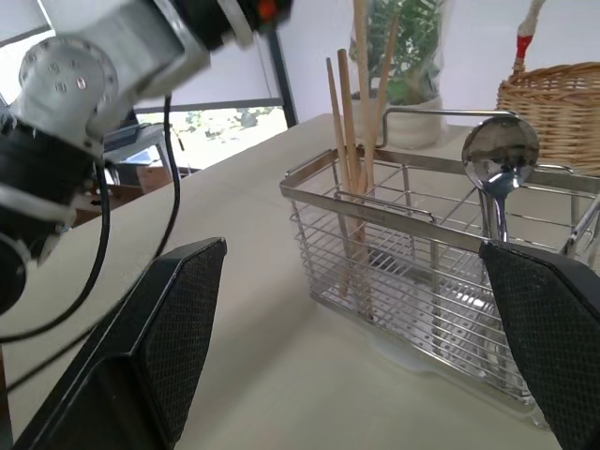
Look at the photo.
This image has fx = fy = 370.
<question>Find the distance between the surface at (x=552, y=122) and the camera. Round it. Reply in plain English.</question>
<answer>45 cm, roughly.</answer>
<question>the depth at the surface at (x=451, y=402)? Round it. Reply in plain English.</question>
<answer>Maybe 26 cm.</answer>
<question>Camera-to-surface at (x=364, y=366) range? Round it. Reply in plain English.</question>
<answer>Close to 30 cm.</answer>
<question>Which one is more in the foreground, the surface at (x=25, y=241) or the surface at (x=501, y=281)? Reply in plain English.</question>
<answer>Pretty sure it's the surface at (x=501, y=281).</answer>
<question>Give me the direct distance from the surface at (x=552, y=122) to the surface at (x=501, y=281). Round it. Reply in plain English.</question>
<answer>Roughly 47 cm in a straight line.</answer>
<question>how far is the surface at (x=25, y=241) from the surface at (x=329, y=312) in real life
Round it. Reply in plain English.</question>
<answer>Looks like 25 cm.</answer>
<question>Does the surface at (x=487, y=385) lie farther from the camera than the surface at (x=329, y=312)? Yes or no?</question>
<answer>no</answer>
